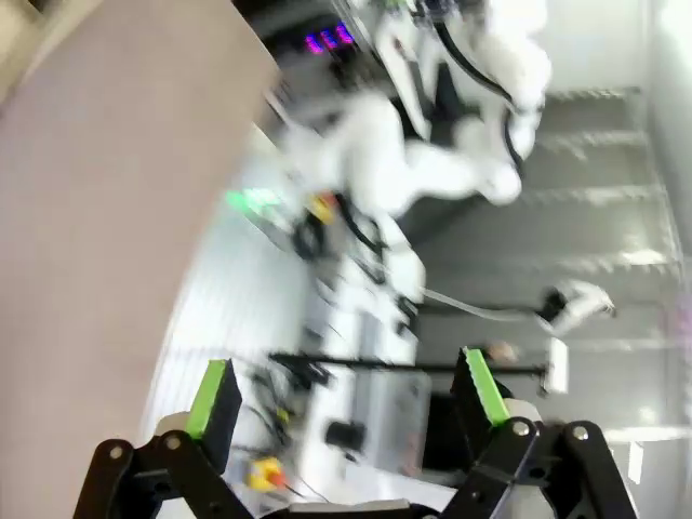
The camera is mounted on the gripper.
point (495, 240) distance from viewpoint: 116.2 in.
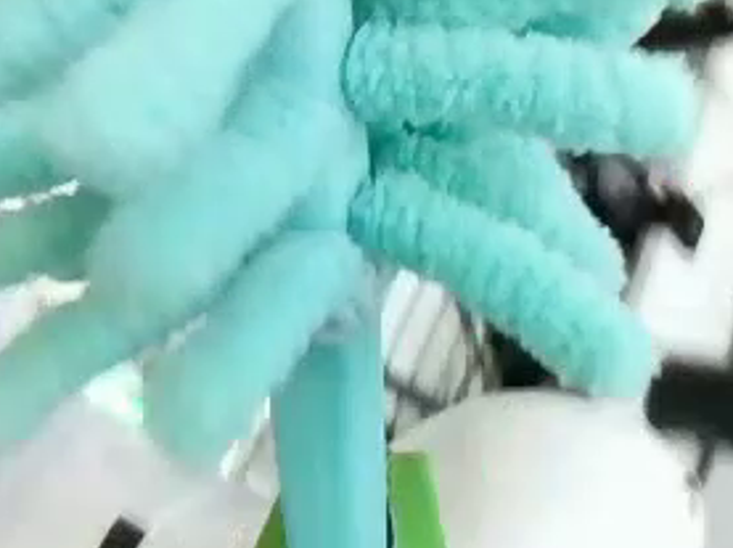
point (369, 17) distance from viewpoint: 3.6 in.
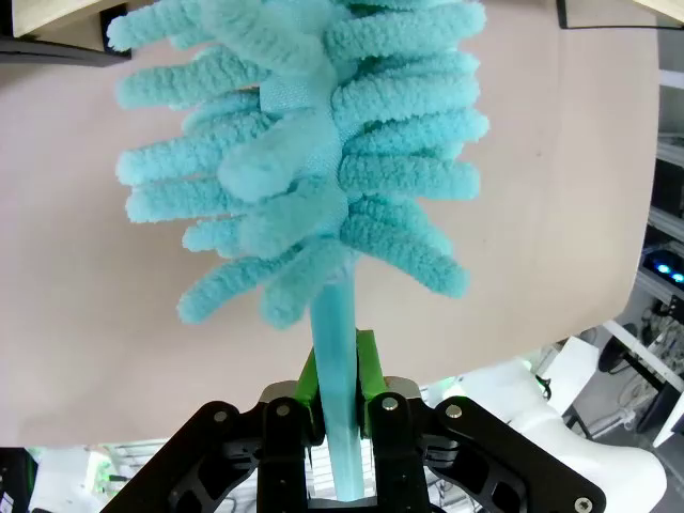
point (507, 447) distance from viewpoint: 3.4 in.
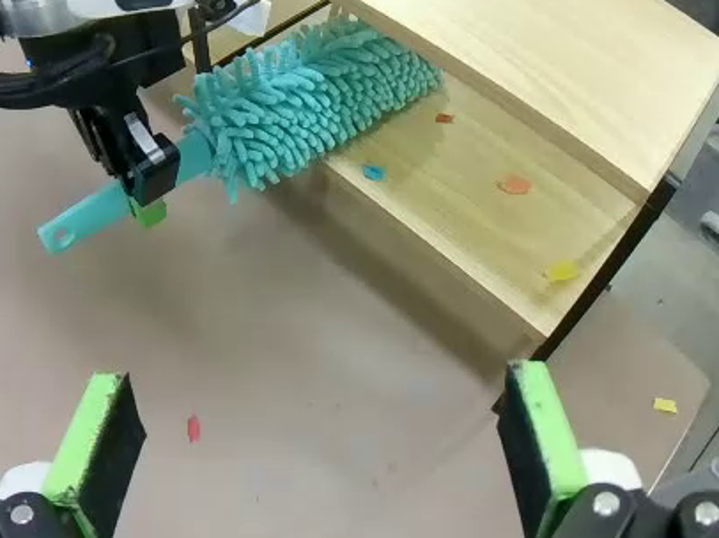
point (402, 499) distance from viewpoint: 22.1 in.
